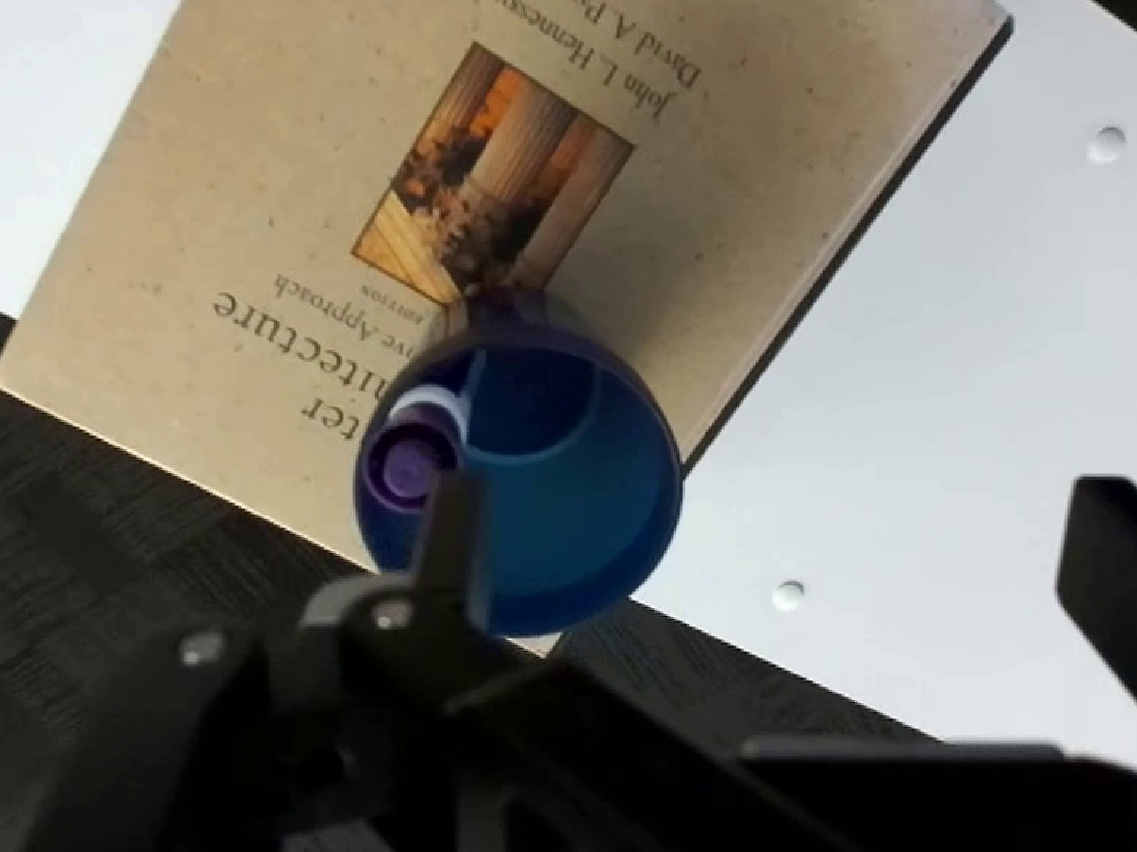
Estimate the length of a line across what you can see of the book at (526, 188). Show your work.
Actual size ≈ 19.0 cm
Endpoints: (177, 11), (791, 323)
Apparent size = √((791 - 177)² + (323 - 11)²) = 689 px
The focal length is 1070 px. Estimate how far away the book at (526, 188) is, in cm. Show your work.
Depth = focal length × actual size / apparent size = 1070 × 19.0 / 689 = 29.5 cm
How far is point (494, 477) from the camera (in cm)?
30.2
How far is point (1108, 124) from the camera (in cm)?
40.8
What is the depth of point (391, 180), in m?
0.297
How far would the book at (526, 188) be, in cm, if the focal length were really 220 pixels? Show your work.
Depth = focal length × actual size / apparent size = 220 × 19.0 / 689 = 6.1 cm
